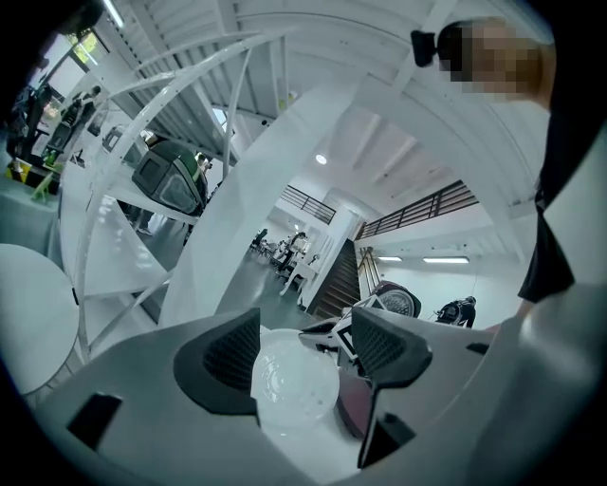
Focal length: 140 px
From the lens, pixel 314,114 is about 70.1 centimeters away.
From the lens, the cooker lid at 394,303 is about 49.5 centimeters away.
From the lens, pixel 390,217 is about 459.4 centimeters away.
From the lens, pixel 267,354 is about 27.0 centimeters away.
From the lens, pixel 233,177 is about 62.1 centimeters away.
